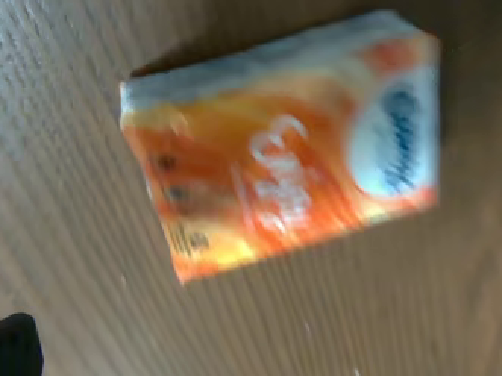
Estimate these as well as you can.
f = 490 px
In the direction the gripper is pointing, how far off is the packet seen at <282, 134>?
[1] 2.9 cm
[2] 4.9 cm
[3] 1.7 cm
1
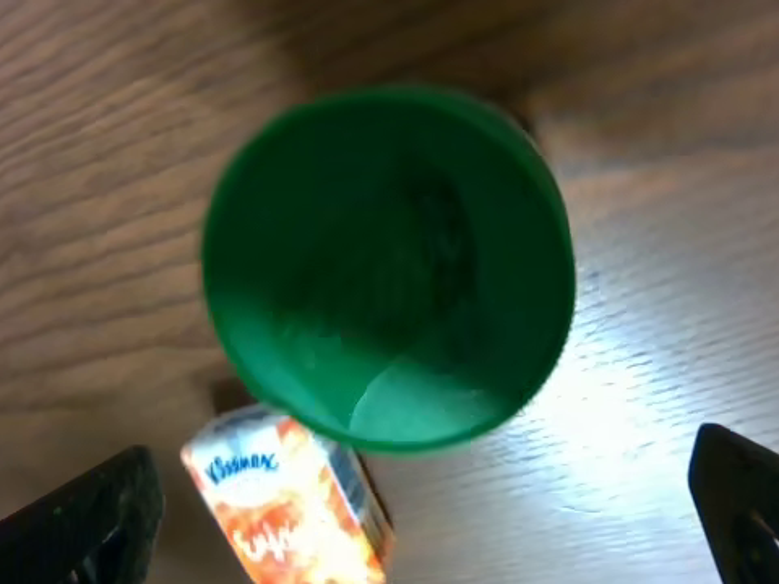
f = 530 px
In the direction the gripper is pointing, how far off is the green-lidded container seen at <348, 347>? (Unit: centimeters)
1.8 cm
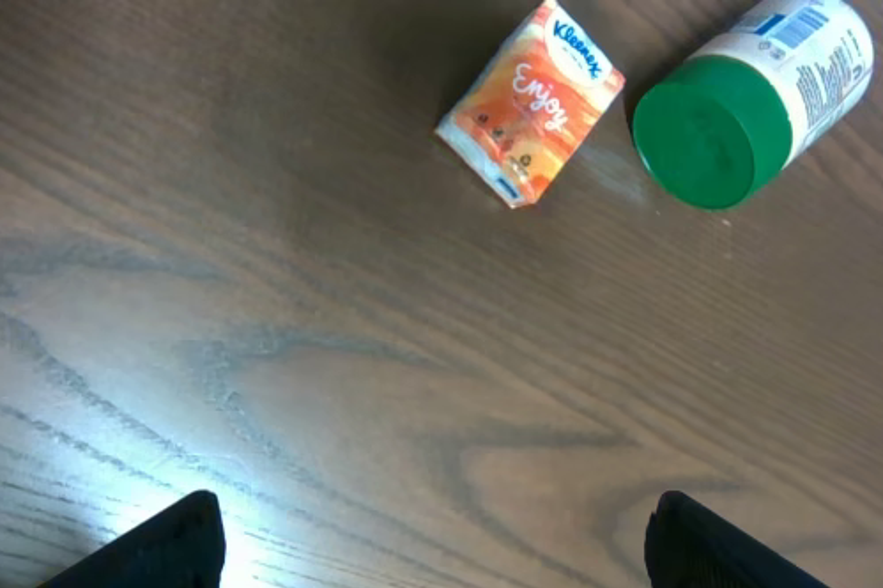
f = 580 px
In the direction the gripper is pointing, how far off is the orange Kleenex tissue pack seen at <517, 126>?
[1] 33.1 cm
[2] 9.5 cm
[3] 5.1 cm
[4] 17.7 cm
4
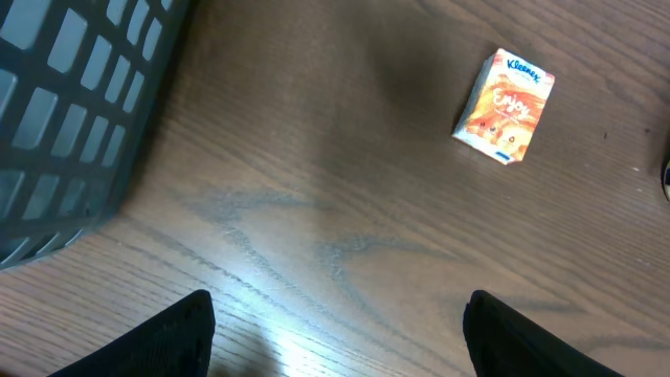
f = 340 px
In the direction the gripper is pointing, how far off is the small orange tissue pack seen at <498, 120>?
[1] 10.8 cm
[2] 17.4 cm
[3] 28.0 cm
2
